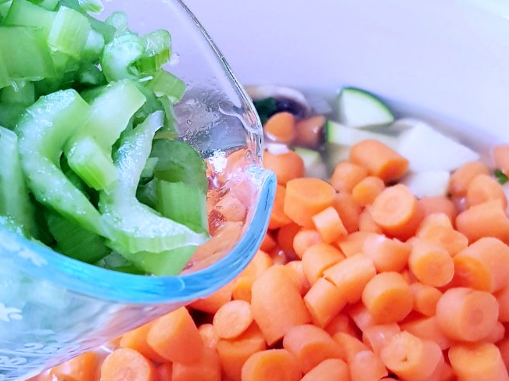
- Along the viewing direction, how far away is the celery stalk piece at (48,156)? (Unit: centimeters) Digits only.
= 23.9
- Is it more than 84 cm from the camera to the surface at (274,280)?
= No
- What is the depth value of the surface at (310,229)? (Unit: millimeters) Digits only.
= 381
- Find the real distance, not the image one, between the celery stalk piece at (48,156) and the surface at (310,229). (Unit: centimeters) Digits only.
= 15.7
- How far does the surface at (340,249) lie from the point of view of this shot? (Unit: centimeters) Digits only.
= 37.4
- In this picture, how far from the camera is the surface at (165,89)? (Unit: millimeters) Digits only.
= 271
